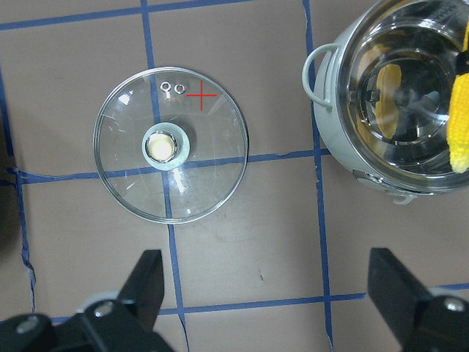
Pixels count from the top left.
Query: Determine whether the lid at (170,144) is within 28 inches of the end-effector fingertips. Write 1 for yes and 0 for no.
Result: 1
